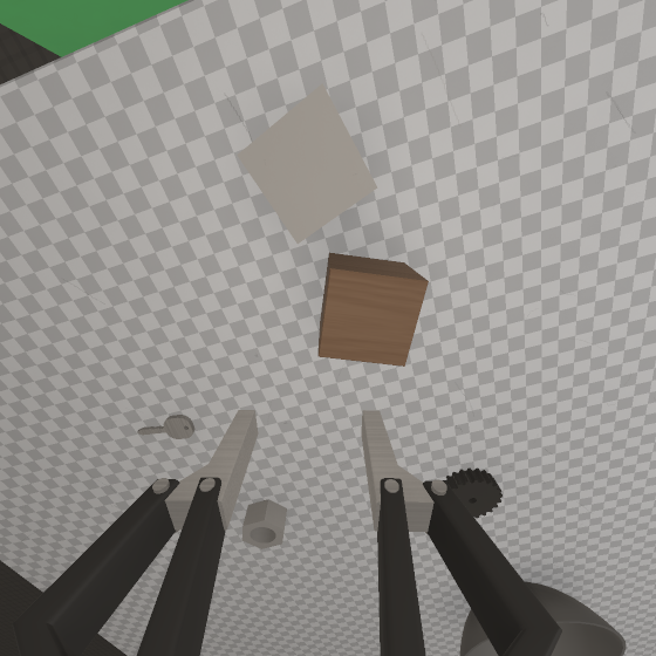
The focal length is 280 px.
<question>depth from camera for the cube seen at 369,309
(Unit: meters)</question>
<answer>approximately 0.145 meters</answer>
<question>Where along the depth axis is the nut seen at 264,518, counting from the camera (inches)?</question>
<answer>approximately 10.2 inches</answer>
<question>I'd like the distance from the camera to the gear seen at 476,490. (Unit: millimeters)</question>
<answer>approximately 253 millimeters</answer>
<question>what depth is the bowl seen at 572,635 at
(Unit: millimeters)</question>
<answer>approximately 338 millimeters</answer>
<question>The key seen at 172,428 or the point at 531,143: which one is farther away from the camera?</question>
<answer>the key seen at 172,428</answer>
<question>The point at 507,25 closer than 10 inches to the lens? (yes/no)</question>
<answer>yes</answer>
